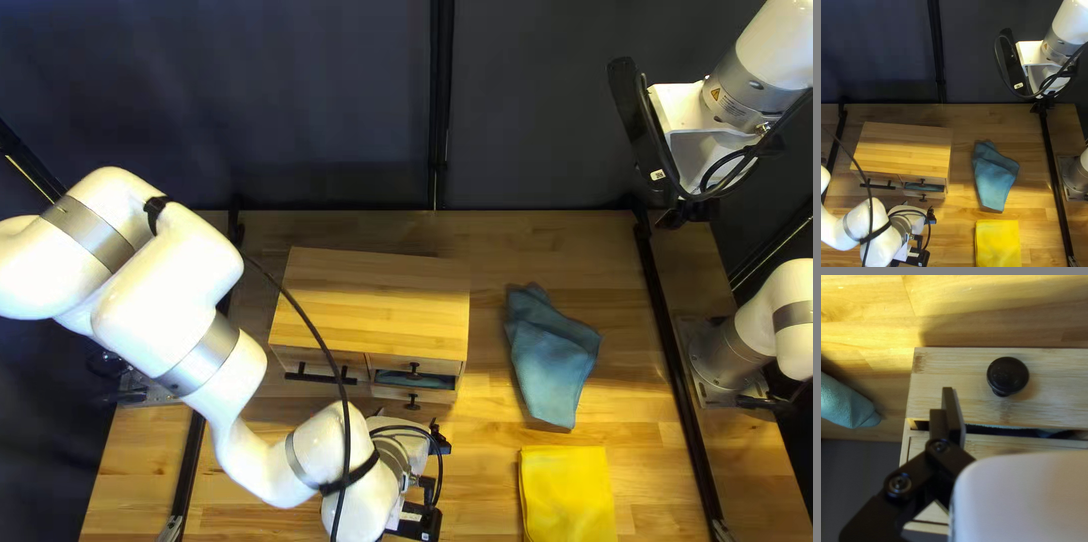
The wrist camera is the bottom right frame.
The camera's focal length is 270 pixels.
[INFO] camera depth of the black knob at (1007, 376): 201 millimeters
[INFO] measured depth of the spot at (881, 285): 183 millimeters
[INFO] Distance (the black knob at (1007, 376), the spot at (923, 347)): 81 millimeters
